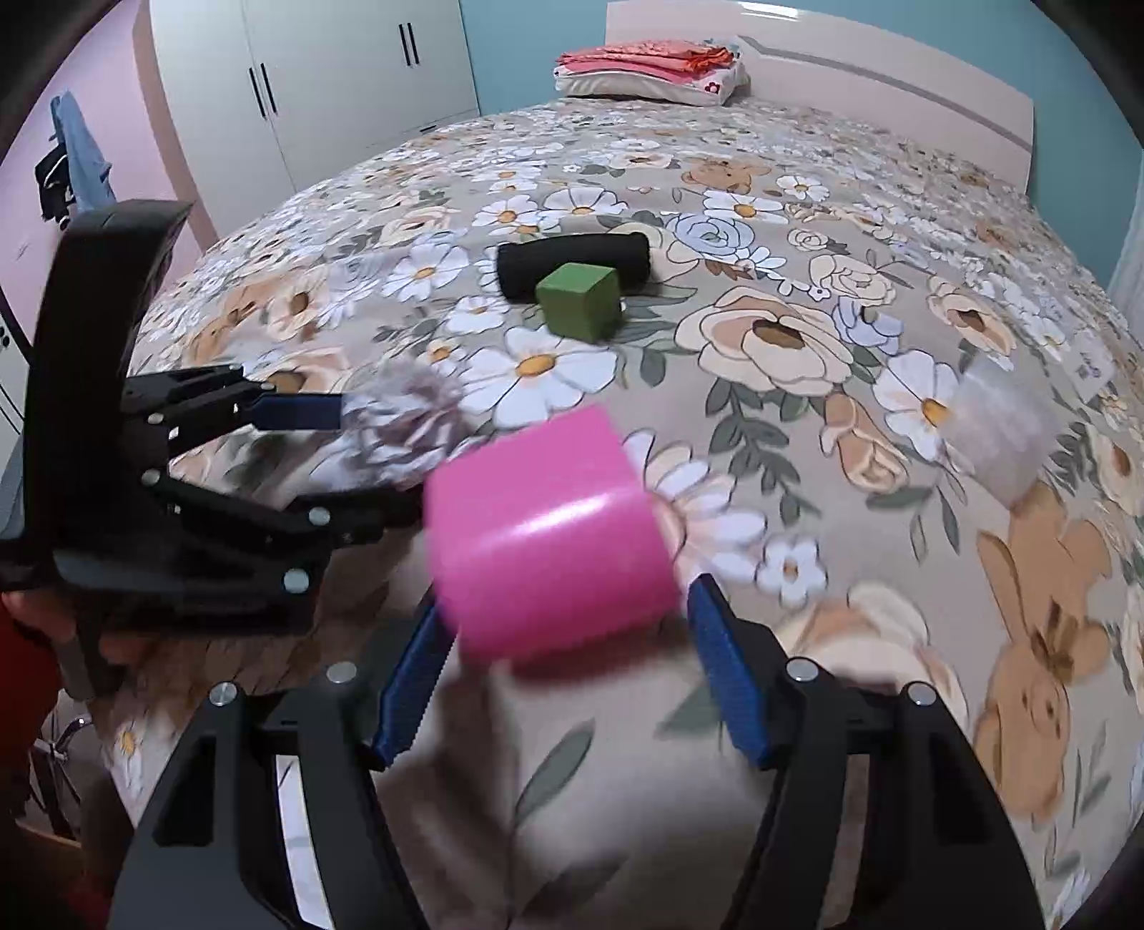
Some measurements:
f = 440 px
Q1. Along the camera axes (x right, y up, z forward), how far is the pink cup from the camera in each direction? Give signed values in meters.
A1. [-0.007, -0.015, 0.094]

